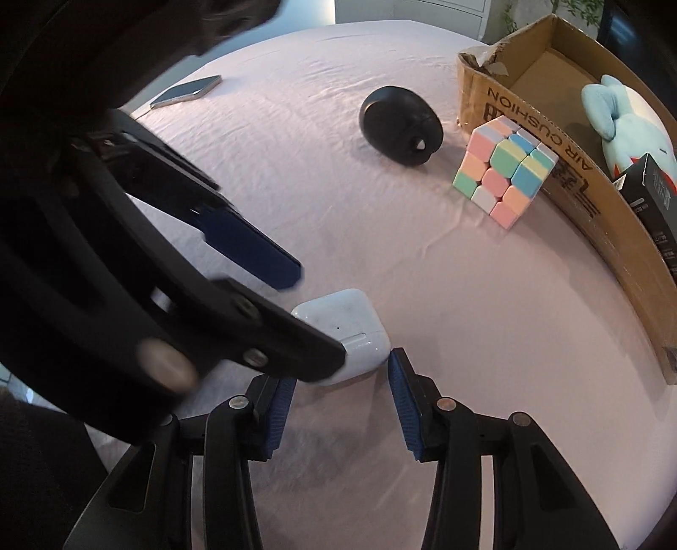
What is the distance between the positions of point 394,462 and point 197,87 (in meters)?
0.516

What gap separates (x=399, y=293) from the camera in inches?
5.80

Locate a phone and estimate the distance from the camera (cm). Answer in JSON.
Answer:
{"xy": [186, 91], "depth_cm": 28.5}

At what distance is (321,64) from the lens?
29.4cm

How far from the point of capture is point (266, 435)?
0.215 ft

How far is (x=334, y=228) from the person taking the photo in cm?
16.6

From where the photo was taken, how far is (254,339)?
0.231 feet

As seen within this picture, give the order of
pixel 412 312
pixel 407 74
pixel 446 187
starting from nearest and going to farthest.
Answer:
pixel 412 312 < pixel 446 187 < pixel 407 74

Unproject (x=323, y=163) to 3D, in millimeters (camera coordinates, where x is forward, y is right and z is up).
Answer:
(192, -13, 98)

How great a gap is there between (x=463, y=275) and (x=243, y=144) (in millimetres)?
220

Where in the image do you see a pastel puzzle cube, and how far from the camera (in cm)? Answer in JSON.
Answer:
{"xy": [504, 169], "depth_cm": 12.9}

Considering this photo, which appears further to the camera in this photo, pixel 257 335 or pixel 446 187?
pixel 446 187

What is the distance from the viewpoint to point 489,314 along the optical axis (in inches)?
5.49

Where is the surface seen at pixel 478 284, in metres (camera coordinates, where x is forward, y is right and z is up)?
(0.147, 0.087, 0.001)

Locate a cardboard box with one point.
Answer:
(550,140)

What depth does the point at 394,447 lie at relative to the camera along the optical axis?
0.114 meters

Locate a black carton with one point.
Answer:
(660,203)

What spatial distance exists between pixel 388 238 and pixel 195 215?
0.370 feet

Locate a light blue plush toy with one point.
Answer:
(626,119)

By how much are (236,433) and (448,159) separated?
9.22 inches

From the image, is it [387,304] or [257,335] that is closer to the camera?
[257,335]

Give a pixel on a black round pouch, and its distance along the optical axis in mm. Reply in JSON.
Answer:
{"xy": [400, 127], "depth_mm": 155}

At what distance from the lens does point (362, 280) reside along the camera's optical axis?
0.151m
